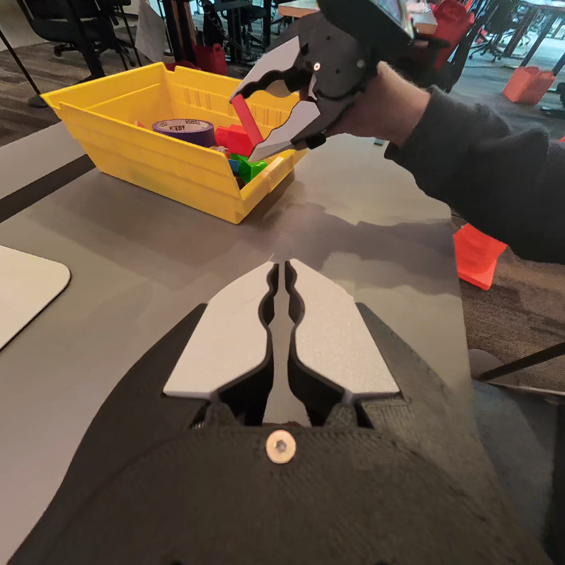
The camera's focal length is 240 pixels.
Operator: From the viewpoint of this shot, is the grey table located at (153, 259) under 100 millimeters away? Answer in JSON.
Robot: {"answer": false}
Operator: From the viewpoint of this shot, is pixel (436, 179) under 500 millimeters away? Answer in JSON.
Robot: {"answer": true}
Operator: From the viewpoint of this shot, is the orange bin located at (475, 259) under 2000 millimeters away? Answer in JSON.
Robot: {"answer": true}
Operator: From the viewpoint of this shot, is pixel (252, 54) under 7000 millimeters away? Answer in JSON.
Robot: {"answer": true}
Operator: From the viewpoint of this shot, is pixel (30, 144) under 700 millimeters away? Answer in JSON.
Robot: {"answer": true}
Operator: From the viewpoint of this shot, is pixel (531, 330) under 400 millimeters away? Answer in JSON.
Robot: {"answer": false}
